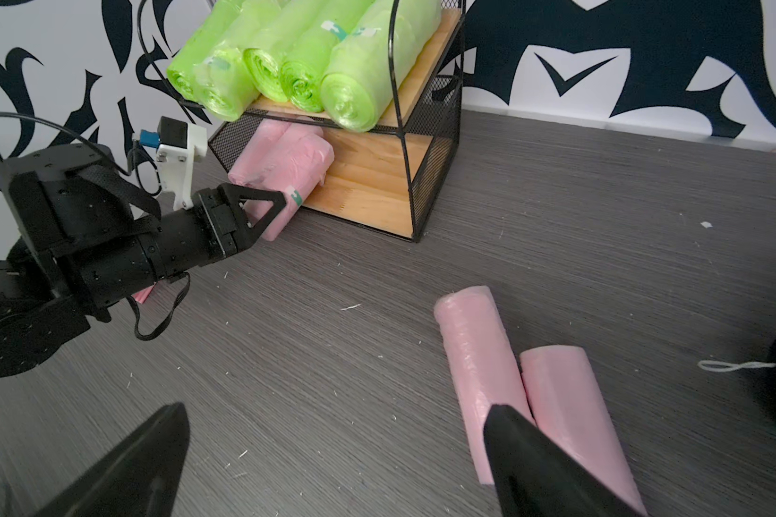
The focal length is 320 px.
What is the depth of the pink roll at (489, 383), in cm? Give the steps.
True span ≈ 5.1 cm
Endpoints: (456, 392), (519, 375)
Apparent span = √((519 − 456)² + (392 − 375)²) = 65 px
Depth = focal length × true span ÷ apparent span = 320 × 5.1 ÷ 65 = 25.1 cm
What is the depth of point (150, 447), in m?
0.08
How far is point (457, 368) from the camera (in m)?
0.27
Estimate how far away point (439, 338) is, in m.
0.32
